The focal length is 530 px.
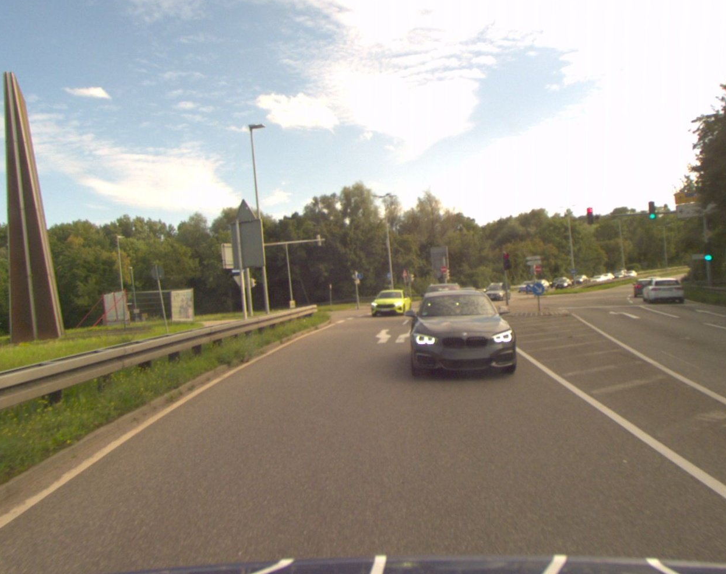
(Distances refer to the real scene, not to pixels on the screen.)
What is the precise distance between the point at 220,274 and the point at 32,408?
6649cm

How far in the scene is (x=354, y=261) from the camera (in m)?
72.4

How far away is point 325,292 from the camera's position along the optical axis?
73.9m

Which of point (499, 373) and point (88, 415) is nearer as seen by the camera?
point (88, 415)

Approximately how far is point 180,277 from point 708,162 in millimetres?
63628

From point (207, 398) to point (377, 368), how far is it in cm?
362

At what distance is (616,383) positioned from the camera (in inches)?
328

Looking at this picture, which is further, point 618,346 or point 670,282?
point 670,282

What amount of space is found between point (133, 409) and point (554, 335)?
40.4 ft

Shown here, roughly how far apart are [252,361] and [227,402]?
4.37 meters

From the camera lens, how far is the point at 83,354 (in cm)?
1555

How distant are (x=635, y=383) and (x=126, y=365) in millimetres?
7602

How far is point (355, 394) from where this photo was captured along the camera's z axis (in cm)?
833

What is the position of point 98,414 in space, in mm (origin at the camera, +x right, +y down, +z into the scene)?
(-3345, 1616, 6837)

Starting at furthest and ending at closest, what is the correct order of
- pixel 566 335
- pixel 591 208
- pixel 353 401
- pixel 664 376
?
pixel 591 208 → pixel 566 335 → pixel 664 376 → pixel 353 401

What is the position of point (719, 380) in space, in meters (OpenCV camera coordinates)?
(5.63, 1.47, 8.16)

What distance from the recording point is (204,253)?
78750mm

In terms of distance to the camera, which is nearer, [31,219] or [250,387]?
[250,387]

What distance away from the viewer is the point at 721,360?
992 cm

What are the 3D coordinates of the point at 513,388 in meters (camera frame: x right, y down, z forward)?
(2.34, 1.59, 8.18)

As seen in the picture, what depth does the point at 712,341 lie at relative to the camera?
1272 centimetres

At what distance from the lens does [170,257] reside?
74495 mm

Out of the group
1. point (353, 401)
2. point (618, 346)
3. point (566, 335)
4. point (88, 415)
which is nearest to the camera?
point (88, 415)
